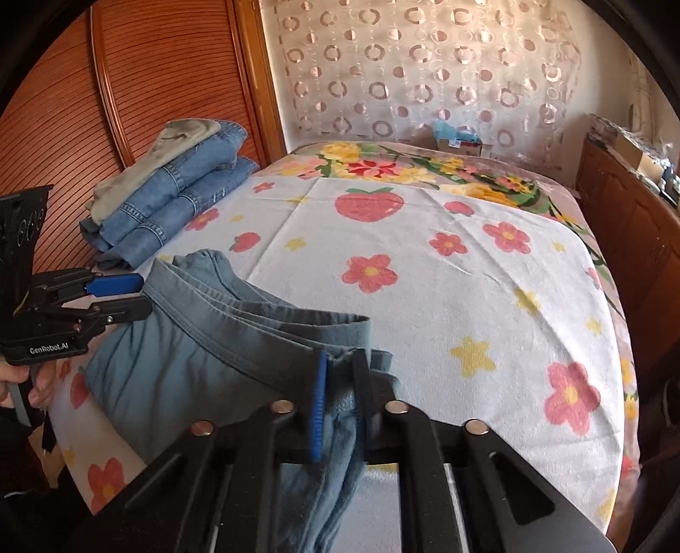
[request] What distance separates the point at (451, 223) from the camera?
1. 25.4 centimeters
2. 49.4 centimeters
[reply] 1
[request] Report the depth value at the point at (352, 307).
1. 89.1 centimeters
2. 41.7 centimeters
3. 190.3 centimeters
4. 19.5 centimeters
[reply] 4
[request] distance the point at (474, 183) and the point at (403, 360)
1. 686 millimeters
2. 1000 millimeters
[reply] 2
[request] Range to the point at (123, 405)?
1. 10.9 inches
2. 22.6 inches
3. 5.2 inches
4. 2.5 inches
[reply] 3
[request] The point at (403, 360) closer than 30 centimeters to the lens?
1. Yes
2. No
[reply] 1
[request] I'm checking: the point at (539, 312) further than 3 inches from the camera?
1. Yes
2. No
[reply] 1
